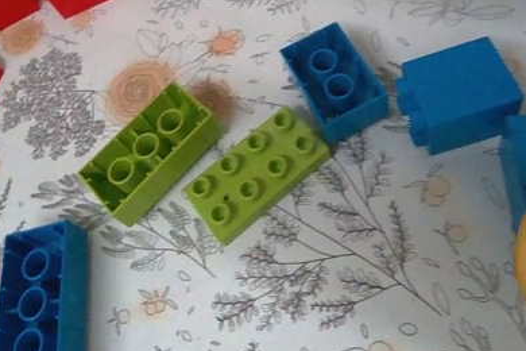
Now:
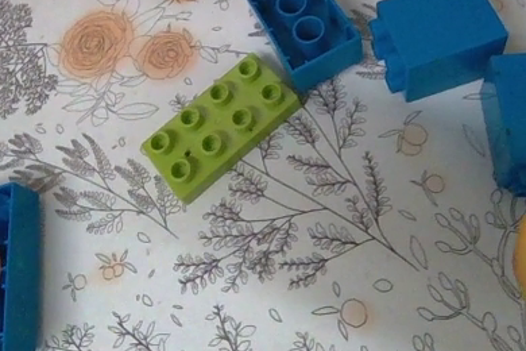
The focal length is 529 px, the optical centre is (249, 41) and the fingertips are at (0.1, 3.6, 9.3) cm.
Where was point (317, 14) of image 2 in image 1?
[347, 71]
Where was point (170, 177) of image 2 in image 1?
[210, 220]
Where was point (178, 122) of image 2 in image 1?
[217, 168]
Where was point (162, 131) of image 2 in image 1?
[203, 176]
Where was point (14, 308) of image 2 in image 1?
[66, 338]
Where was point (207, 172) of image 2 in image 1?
[243, 216]
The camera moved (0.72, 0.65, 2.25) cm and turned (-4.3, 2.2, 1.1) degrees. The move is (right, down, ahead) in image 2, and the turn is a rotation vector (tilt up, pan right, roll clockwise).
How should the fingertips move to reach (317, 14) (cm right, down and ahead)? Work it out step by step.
In image 1: (347, 71)
Lens distortion: small
Corrected for the turn = (347, 71) rotated by (4.3, -2.2, -1.1) degrees = (326, 30)
Parallax in y = 30 − 14 = 16 px
Pixels from centre = 30 − 41 = -11 px
Depth = (focal length × move down − pixels from centre × move ahead) ÷ parallax = (529 × 0.65 − (-11) × 2.25) ÷ 16 = (343.85 − (-24.75)) ÷ 16 = 368.6 ÷ 16 = 23.0 cm
Right of the camera = (x − centre x) × depth ÷ focal length = (317 − 249) × 23.0 ÷ 529 = 3.0 cm
Down from the camera = (y − centre y) × depth ÷ focal length = (14 − 41) × 23.0 ÷ 529 = -1.2 cm
From the fingertips = (right, down, depth) − fingertips = (3.0, -1.2, 23.0) − (0.1, 3.6, 9.3) = (2.9, -4.8, 13.7) cm
Between the fingers? no
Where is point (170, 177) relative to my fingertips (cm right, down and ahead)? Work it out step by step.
In image 1: (210, 220)
Lens distortion: small
Corrected for the turn = (210, 220) rotated by (4.3, -2.2, -1.1) degrees = (194, 178)
Parallax in x = 194 − 170 = 24 px
Pixels from centre = 194 − 249 = -55 px
Depth = (focal length × move right − pixels from centre × move ahead) ÷ parallax = (529 × 0.72 − (-55) × 2.25) ÷ 24 = (380.88 − (-123.75)) ÷ 24 = 504.63 ÷ 24 = 21.0 cm
Right of the camera = (x − centre x) × depth ÷ focal length = (170 − 249) × 21.0 ÷ 529 = -3.1 cm
Down from the camera = (y − centre y) × depth ÷ focal length = (177 − 41) × 21.0 ÷ 529 = 5.4 cm
From the fingertips = (right, down, depth) − fingertips = (-3.1, 5.4, 21.0) − (0.1, 3.6, 9.3) = (-3.2, 1.8, 11.7) cm
Between the fingers? no
